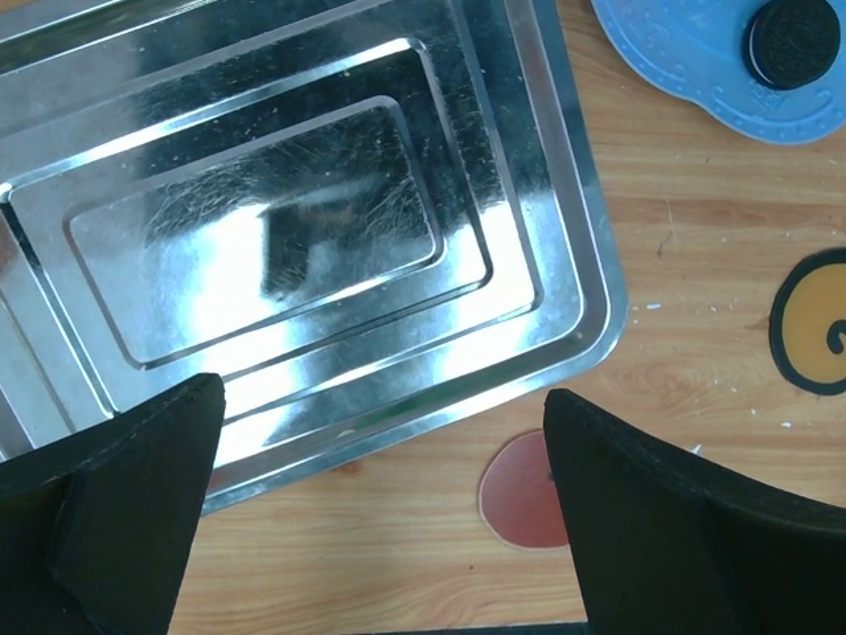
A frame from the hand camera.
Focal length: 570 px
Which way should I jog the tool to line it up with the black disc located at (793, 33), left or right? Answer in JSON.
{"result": "right"}
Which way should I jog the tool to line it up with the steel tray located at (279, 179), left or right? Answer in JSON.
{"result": "left"}
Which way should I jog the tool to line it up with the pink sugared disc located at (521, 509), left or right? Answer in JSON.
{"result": "right"}
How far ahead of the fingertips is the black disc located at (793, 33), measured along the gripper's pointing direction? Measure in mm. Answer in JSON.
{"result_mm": 217}
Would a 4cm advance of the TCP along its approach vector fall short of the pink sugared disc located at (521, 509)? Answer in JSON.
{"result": true}
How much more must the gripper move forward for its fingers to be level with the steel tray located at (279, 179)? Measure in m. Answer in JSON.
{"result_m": 0.157}
